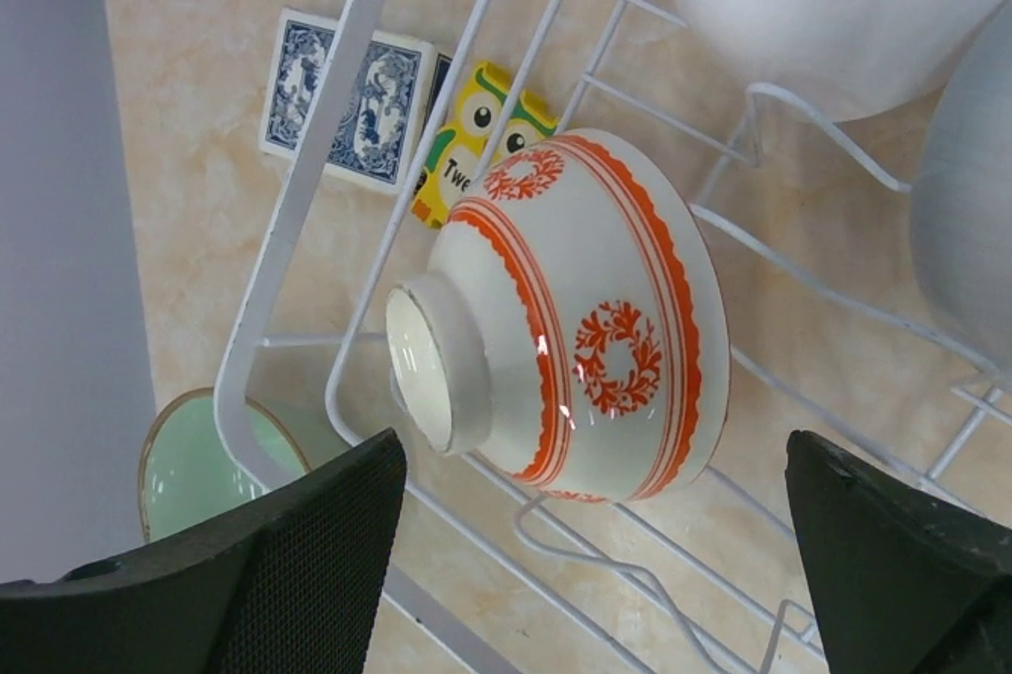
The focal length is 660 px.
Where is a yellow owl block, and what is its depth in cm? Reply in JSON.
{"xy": [462, 137], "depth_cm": 26.6}
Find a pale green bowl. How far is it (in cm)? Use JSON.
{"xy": [194, 485], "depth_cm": 30.7}
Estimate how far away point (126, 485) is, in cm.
41.9
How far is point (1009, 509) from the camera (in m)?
0.219
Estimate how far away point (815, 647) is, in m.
0.247
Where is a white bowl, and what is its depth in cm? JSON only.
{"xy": [559, 324], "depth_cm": 15.2}
